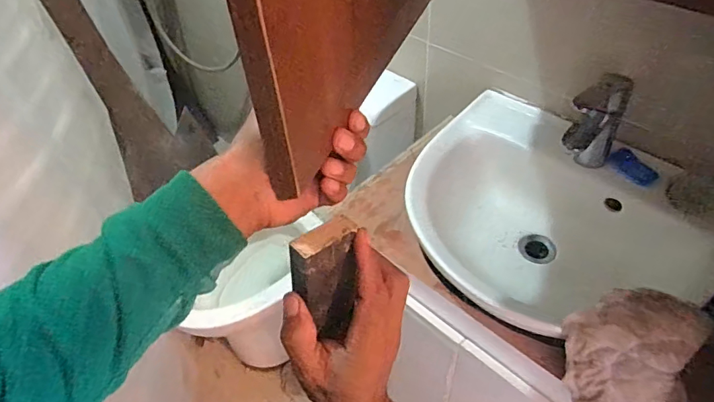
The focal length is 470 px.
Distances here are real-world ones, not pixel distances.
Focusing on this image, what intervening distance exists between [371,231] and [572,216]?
337 millimetres

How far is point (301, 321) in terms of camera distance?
36.1 cm

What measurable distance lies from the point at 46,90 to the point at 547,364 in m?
0.914

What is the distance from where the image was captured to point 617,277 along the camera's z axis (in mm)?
710

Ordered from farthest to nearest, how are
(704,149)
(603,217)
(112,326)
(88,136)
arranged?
(88,136) → (603,217) → (704,149) → (112,326)

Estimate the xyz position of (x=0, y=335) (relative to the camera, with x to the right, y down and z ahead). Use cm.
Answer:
(-19.1, 7.2, 25.3)

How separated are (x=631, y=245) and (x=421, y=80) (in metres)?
0.518

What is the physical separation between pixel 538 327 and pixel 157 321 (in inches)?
19.56

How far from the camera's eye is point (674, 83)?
2.311ft

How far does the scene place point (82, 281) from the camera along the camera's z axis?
0.907ft

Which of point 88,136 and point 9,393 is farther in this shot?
point 88,136

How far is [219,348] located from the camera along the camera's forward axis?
1.455m

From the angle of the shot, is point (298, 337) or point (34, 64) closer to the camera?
point (298, 337)

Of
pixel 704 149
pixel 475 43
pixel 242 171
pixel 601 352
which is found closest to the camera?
pixel 242 171

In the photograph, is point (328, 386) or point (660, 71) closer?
point (328, 386)

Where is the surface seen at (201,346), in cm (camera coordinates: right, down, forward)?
(-46.4, 43.4, 141.5)

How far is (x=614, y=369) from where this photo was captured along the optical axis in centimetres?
56.4

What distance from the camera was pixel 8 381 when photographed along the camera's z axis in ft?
0.821

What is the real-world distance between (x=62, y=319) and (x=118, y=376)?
0.195ft

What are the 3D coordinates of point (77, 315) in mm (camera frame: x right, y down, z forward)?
(-160, 65, 271)

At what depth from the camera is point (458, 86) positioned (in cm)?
113.6

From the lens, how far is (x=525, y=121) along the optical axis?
0.825m

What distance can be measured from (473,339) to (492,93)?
442mm
